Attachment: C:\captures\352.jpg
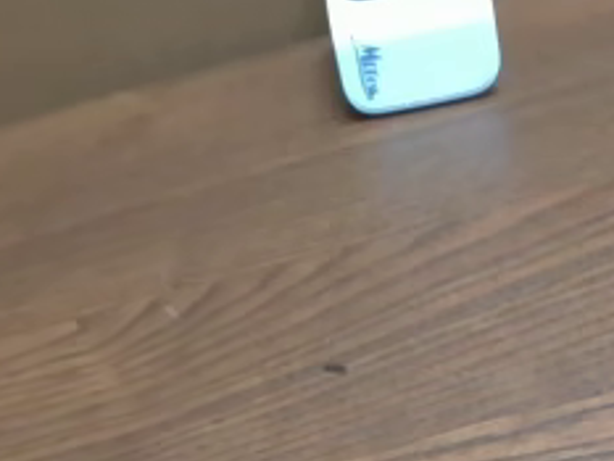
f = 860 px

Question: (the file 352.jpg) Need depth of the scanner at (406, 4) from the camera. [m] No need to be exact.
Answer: 0.47 meters.

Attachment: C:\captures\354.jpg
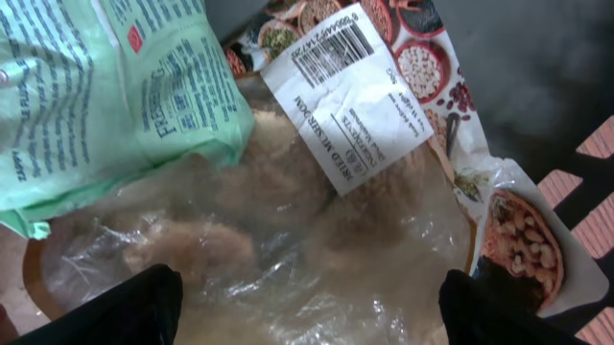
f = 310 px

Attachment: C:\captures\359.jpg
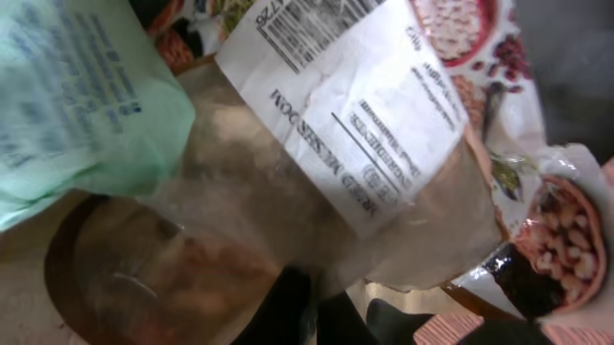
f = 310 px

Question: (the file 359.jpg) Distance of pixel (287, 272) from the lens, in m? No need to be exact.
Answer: 0.09 meters.

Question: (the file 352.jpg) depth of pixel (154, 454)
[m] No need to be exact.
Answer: 0.33 meters.

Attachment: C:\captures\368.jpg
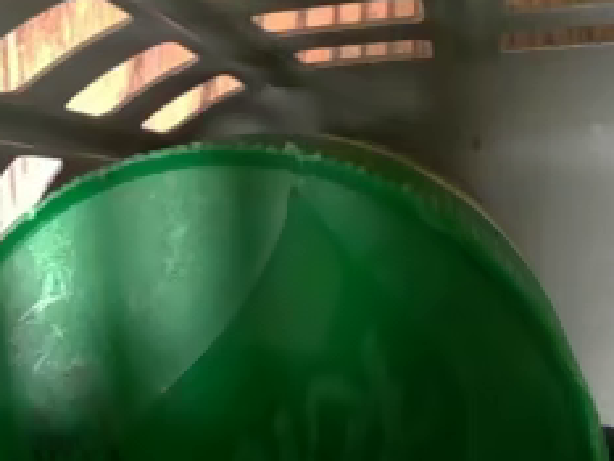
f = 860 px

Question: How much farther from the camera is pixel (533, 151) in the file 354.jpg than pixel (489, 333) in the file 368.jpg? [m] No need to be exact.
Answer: 0.06 meters.

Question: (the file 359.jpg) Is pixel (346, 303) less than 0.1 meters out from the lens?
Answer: Yes.

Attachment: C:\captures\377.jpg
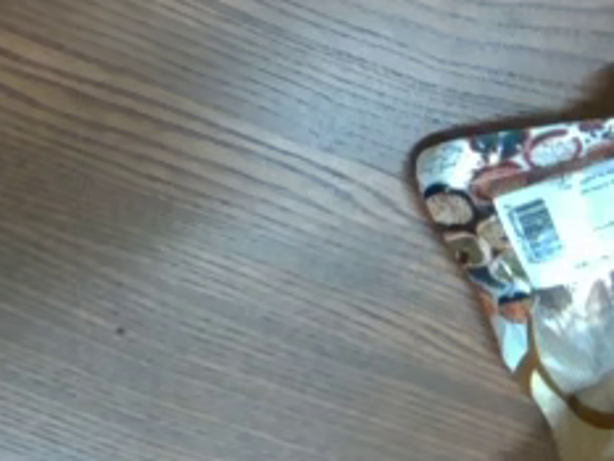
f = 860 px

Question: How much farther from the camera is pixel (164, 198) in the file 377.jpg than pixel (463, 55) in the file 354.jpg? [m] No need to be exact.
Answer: 0.21 meters.

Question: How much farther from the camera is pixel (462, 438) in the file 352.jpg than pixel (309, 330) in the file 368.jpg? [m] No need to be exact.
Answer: 0.22 meters.

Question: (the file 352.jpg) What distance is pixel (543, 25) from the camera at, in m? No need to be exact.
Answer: 0.55 meters.

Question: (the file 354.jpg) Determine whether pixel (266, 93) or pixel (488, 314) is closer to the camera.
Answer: Pixel (488, 314).

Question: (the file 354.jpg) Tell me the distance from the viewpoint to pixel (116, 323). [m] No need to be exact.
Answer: 0.07 meters.

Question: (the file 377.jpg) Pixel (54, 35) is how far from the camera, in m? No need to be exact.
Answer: 0.32 meters.

